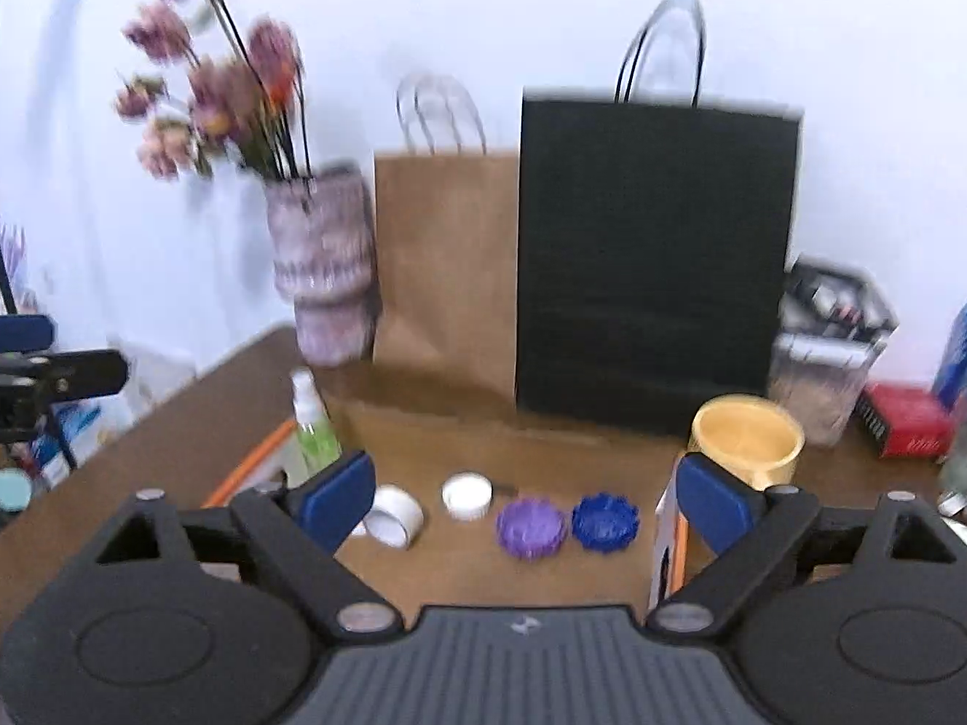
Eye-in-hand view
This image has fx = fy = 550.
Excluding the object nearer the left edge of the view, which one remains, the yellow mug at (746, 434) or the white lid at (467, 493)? the yellow mug
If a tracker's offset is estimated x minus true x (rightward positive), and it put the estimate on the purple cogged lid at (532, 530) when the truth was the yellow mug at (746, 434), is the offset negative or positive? negative
